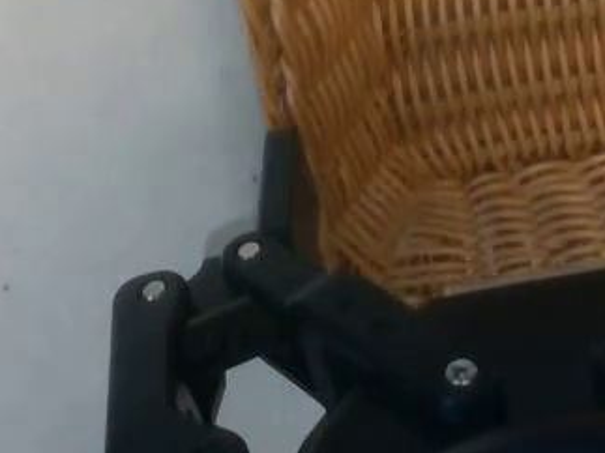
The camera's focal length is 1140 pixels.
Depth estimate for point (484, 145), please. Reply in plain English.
From the viewpoint of this photo, point (484, 145) is 38.9 centimeters away.
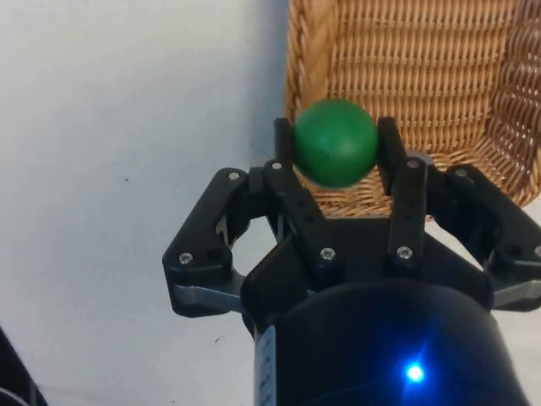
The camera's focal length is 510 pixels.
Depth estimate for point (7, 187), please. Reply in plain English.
From the viewpoint of this photo, point (7, 187) is 45.2 centimeters away.
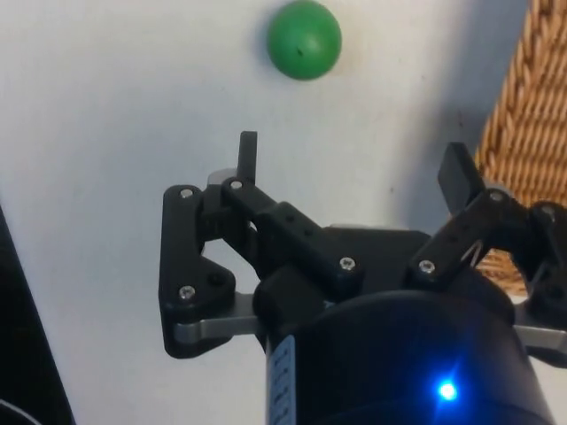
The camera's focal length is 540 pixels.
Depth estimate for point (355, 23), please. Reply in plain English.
From the viewpoint of this photo, point (355, 23) is 33.0 centimeters away.
